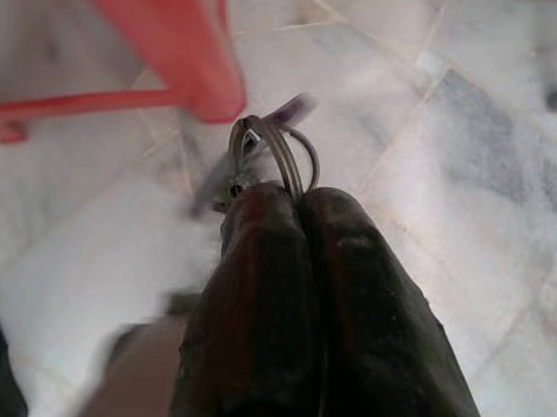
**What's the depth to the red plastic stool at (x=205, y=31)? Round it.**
Approximately 37 cm.

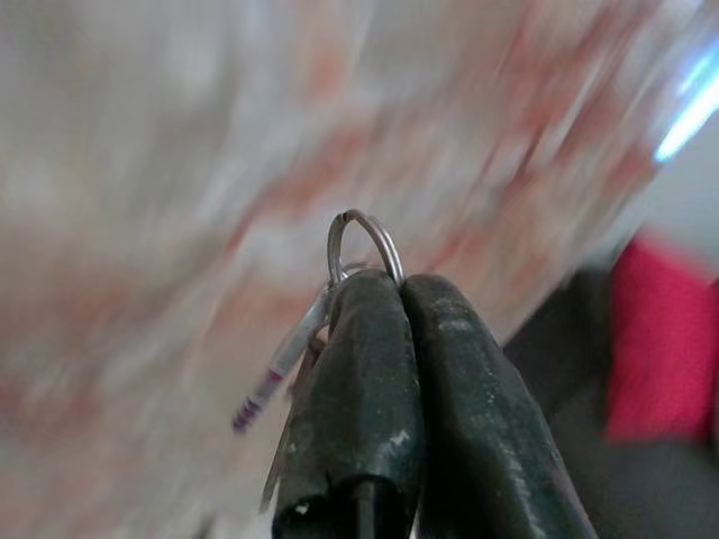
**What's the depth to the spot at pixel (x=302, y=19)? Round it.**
Approximately 20 cm.

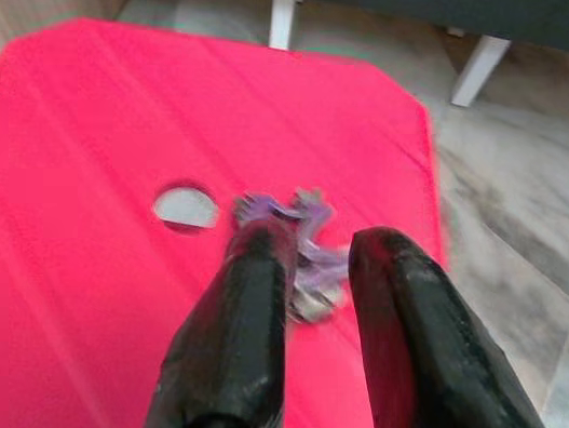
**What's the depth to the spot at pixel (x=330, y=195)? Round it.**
Approximately 22 cm.

